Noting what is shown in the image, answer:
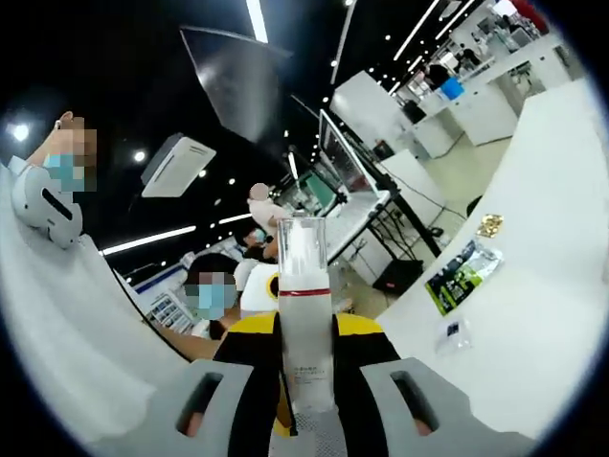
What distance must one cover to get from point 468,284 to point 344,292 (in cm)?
201.4

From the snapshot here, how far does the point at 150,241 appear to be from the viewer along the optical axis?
328.1 cm

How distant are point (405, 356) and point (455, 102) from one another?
294.6cm

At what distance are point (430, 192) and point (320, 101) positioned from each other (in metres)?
3.732

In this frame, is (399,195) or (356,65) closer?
(399,195)

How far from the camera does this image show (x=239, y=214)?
16.698ft

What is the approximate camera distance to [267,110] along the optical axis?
0.508 meters

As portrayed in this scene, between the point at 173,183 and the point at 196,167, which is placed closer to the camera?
the point at 173,183

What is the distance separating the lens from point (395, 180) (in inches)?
68.74

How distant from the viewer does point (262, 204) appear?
2172 mm

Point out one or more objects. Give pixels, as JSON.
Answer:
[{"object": "table", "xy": [545, 286]}]

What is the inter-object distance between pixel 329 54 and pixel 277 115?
3641mm

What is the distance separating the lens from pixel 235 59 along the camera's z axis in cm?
32.6

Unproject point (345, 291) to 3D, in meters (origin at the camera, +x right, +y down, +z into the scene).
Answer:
(0.455, 0.711, 2.169)

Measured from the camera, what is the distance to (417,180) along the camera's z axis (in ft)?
5.676

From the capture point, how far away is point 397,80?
12.849ft

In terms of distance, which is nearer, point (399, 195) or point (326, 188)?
point (399, 195)

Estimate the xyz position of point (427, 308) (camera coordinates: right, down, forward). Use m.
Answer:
(0.232, 0.153, 0.310)
